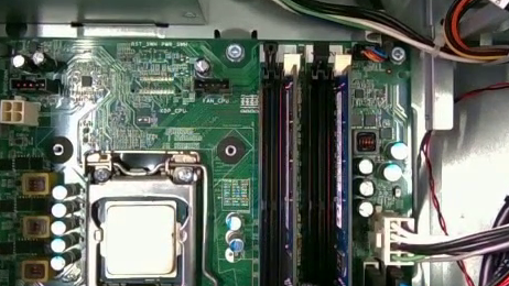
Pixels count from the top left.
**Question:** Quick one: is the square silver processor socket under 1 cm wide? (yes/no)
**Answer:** no

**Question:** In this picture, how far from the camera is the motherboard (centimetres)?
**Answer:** roughly 18.7 cm

